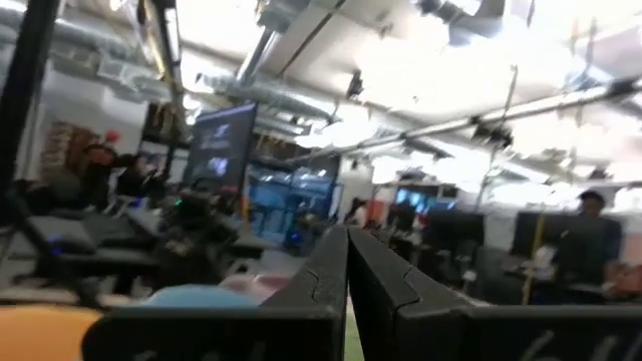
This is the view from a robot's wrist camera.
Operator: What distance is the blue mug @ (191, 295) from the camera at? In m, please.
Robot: 0.266 metres
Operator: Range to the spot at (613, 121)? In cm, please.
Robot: 361.3 centimetres
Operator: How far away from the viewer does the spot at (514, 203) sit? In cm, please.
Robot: 440.2 centimetres
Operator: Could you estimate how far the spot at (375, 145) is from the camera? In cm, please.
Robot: 512.7 centimetres
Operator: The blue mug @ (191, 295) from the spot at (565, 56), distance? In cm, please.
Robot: 334.1 centimetres
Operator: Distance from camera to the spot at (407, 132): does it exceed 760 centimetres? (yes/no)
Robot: no
